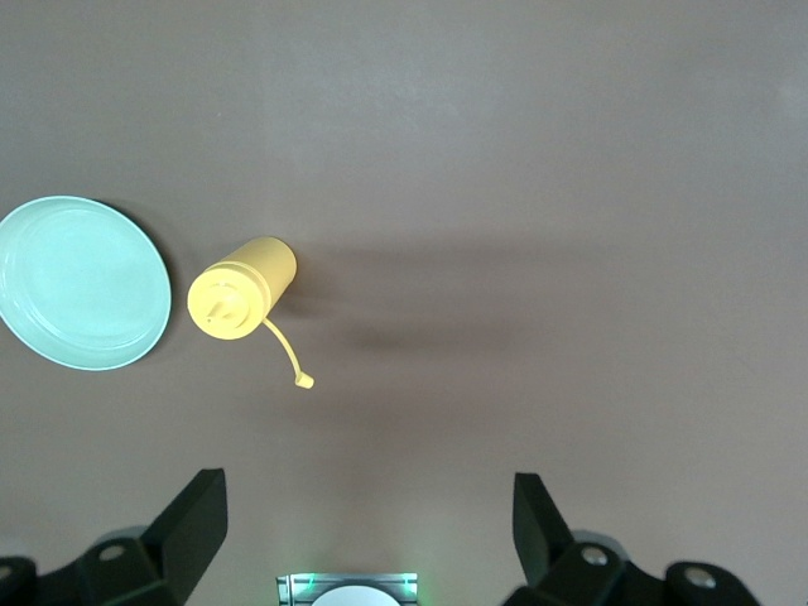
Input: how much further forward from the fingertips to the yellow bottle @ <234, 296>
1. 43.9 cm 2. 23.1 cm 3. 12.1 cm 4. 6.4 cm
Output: 2
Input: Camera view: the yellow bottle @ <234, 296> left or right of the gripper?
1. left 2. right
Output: 1
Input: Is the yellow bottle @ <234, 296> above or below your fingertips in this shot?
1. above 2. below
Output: 1
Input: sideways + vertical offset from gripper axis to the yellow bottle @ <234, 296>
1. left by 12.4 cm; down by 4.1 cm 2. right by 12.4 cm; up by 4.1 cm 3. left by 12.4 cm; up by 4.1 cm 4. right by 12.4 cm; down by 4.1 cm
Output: 3
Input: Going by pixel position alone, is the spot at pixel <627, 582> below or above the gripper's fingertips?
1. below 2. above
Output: 1
